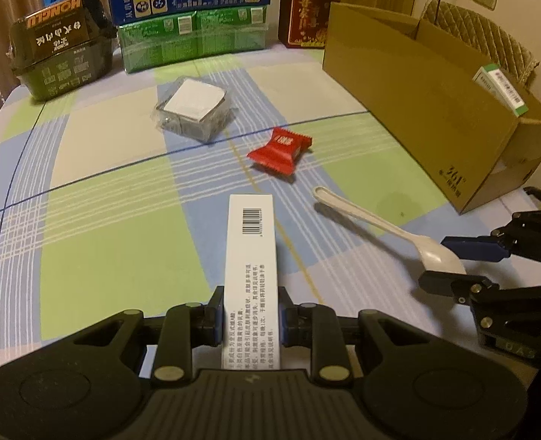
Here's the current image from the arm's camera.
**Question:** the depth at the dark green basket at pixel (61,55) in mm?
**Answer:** approx. 302 millimetres

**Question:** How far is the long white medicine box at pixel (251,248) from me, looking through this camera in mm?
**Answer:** approx. 141 millimetres

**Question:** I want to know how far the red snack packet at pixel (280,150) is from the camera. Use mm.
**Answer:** approx. 264 millimetres

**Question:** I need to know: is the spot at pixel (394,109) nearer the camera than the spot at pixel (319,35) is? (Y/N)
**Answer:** Y

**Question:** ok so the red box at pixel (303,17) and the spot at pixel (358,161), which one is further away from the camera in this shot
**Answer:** the red box at pixel (303,17)

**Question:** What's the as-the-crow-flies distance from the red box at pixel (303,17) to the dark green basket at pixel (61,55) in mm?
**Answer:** approx. 436 millimetres

